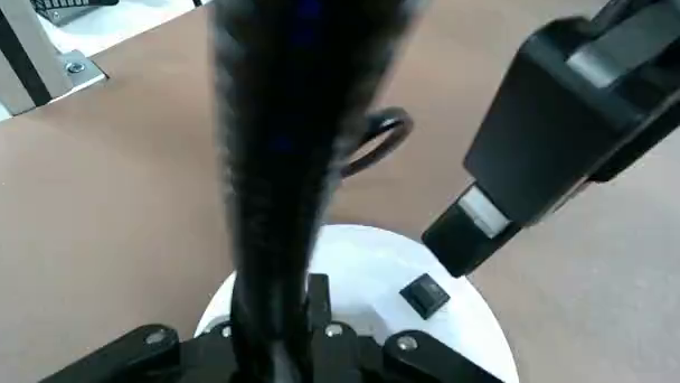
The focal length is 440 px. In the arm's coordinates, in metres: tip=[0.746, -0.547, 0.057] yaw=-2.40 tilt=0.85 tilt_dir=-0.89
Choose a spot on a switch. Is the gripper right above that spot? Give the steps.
Switch: pixel (424, 296)
Going straight down, the gripper lands at: (300, 344)
Offset right in the image ≈ 0.057 m
Offset up in the image ≈ 0.019 m
Image right, in the arm's axes = (cos(yaw), sin(yaw)) = (cos(-2.40), sin(-2.40)) = (-0.737, -0.675)
Image up, in the arm's axes = (-sin(yaw), cos(yaw)) = (0.675, -0.737)
Move = offset right × image right + offset up × image up = 0.057 × (-0.737, -0.675) + 0.019 × (0.675, -0.737) = (-0.029, -0.052) m
Target = tip + move = (0.746, -0.547) + (-0.029, -0.052) = (0.717, -0.599) m
Length of the move = √((-0.029)² + (-0.052)²) = 0.060 m
Lined up (within 0.02 m)? 0.060 ≥ 0.02, so no
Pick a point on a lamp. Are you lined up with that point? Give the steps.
Lamp: pixel (355, 268)
Going straight down, the gripper lands at: (300, 344)
Offset right in the image ≈ 0.025 m
Offset up in the image ≈ 0.032 m
Image right, in the arm's axes = (cos(yaw), sin(yaw)) = (cos(-2.40), sin(-2.40)) = (-0.737, -0.675)
Image up, in the arm's axes = (-sin(yaw), cos(yaw)) = (0.675, -0.737)
Move = offset right × image right + offset up × image up = 0.025 × (-0.737, -0.675) + 0.032 × (0.675, -0.737) = (0.003, -0.040) m
Target = tip + move = (0.746, -0.547) + (0.003, -0.040) = (0.749, -0.587) m
Length of the move = √(0.003² + (-0.040)²) = 0.040 m
Lined up (within 0.02 m)? 0.040 ≥ 0.02, so no
